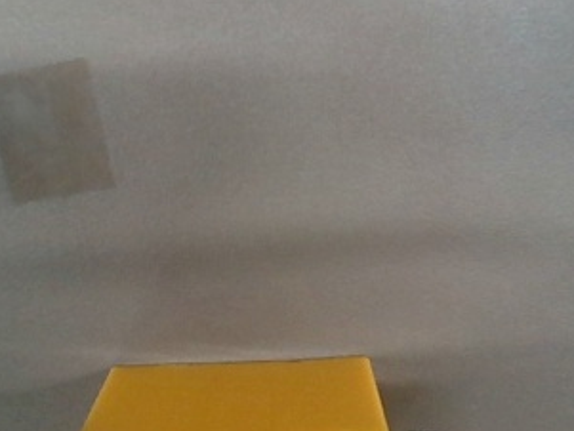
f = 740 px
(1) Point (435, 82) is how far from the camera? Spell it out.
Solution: seventeen centimetres
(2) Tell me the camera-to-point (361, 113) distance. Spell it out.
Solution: seventeen centimetres
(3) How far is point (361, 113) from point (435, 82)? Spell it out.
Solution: two centimetres
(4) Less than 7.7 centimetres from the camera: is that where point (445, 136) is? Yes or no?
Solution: no
